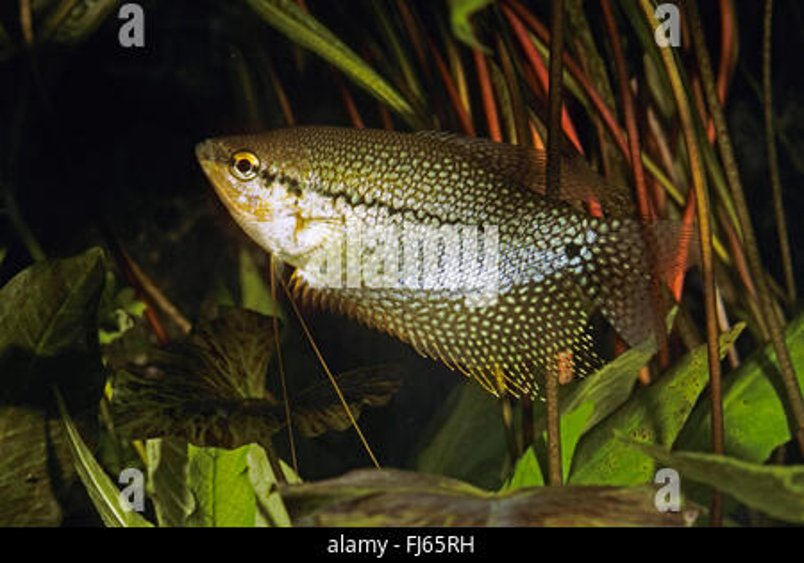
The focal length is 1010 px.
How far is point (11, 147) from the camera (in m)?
0.308
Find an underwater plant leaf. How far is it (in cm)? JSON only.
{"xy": [463, 501], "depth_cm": 20.7}
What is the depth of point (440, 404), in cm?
29.8
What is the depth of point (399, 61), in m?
0.287
